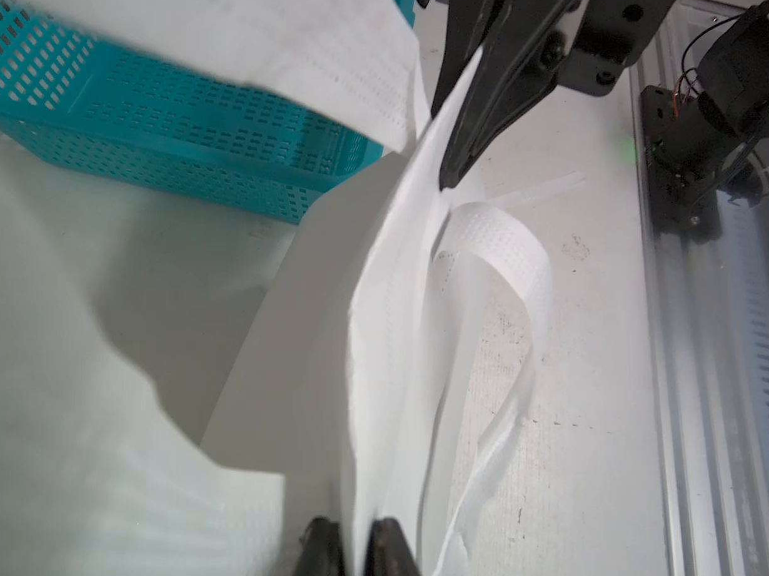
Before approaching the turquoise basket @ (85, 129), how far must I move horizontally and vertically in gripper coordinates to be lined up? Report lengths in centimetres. You'd move 19.0 cm left and 5.5 cm up.
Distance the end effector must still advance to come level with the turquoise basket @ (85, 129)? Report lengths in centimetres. I'd say 24.9 cm.
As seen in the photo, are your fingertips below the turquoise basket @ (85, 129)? Yes.
